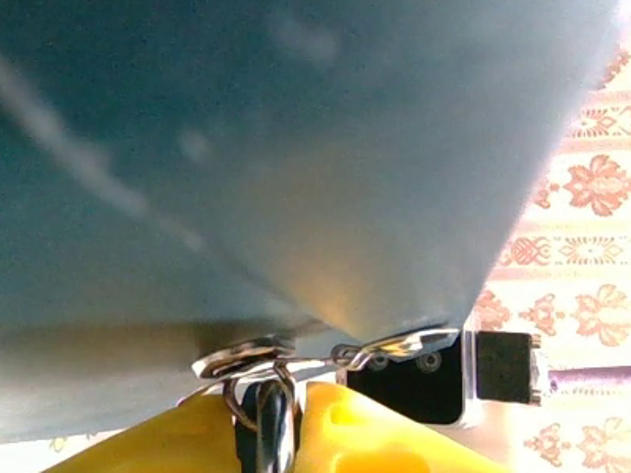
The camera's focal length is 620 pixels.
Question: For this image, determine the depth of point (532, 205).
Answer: Around 0.716 m.

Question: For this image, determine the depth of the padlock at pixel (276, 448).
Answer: Around 0.074 m.

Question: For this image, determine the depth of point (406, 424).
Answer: Around 0.081 m.

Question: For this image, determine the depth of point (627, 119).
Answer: Around 0.699 m.

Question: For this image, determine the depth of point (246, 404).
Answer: Around 0.086 m.

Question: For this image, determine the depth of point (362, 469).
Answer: Around 0.074 m.

